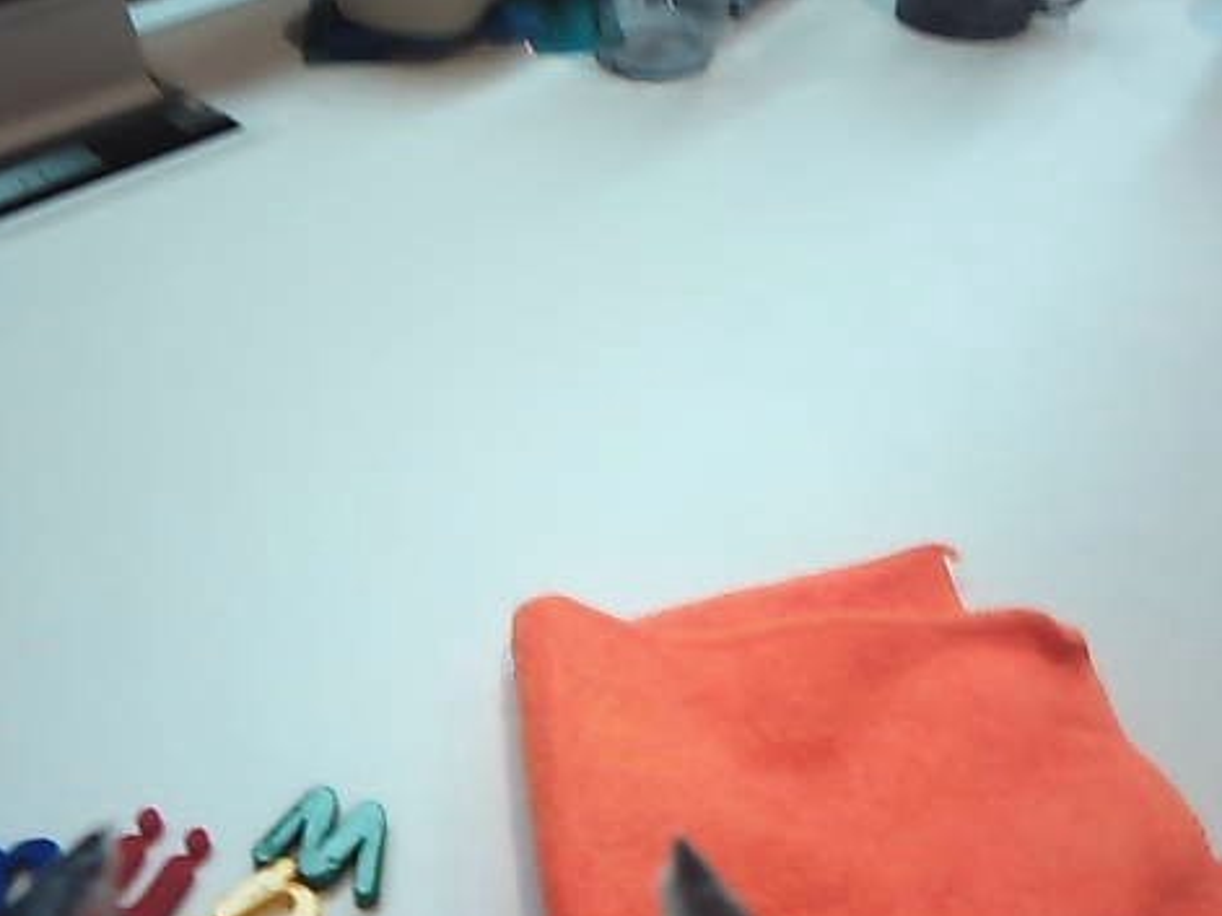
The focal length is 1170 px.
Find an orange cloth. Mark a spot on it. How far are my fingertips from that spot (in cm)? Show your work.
Where the fingertips would meet: pixel (381, 885), depth ≈ 9.5 cm
Orange cloth: pixel (904, 771), depth ≈ 28.4 cm
Ahead = object depth - fingertip depth = 28.4 - 9.5 = 18.9 cm
Right of the fingertips ≈ 10.7 cm
Down from the fingertips ≈ 4.8 cm
Total distance = √(ahead² + right² + down²) = √(18.9² + 10.7² + 4.8²) = 22.2 cm
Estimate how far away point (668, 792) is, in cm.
27.1
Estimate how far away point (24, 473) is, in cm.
38.9
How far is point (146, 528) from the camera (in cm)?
36.9
